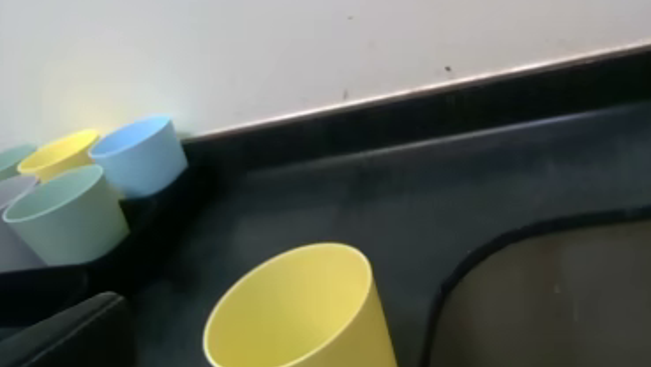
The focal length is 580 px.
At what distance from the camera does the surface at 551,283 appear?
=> Depth: 356 mm.
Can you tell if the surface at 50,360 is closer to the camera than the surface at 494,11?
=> Yep.
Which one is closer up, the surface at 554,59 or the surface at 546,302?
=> The surface at 546,302 sits closer.
